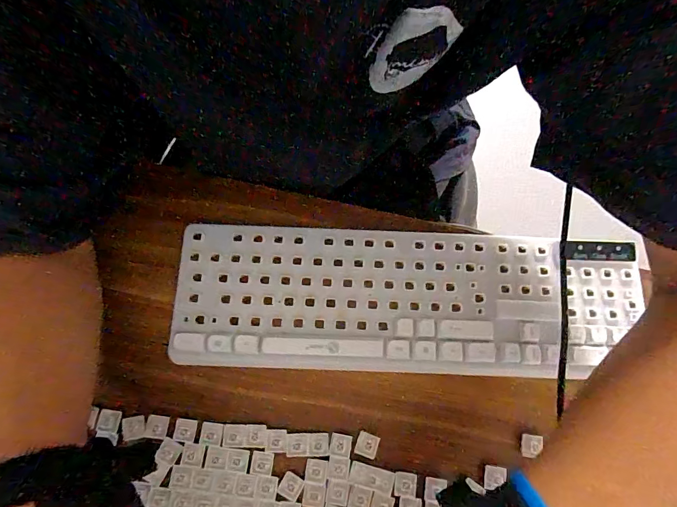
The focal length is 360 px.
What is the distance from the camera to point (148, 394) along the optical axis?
315 mm

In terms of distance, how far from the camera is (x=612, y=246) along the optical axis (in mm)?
353

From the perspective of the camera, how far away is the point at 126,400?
0.309 m

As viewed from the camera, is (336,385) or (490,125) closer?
(336,385)

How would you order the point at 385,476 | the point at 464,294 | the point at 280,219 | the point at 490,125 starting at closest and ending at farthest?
the point at 385,476 → the point at 464,294 → the point at 280,219 → the point at 490,125

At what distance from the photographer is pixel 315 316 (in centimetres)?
33.1

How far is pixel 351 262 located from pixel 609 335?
0.243 metres

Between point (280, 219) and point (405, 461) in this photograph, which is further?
point (280, 219)

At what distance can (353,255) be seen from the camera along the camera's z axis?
0.346 metres

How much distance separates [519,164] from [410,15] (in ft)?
1.076

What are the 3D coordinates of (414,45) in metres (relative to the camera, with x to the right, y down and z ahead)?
(0.053, -0.146, 0.255)

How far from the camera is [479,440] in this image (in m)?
0.321

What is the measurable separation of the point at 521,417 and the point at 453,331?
0.317 ft

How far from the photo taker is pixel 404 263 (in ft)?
1.135

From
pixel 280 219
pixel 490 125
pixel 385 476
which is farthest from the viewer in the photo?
pixel 490 125

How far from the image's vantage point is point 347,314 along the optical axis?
0.332 meters

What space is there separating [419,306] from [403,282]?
1.04 inches

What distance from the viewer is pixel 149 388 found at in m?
0.316

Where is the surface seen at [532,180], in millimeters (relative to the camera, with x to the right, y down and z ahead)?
(254, -96, 479)

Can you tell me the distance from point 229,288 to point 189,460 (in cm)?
14.5

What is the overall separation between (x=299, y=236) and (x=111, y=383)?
0.665ft

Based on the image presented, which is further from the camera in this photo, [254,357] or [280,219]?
[280,219]

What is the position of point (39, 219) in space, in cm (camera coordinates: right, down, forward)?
(-22.9, -2.6, 28.0)
